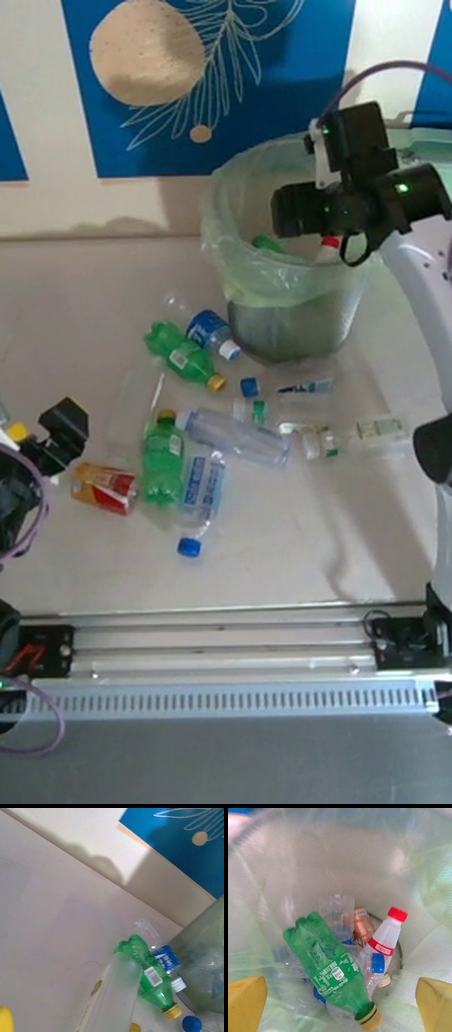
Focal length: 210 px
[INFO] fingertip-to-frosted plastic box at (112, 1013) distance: 18.1 centimetres
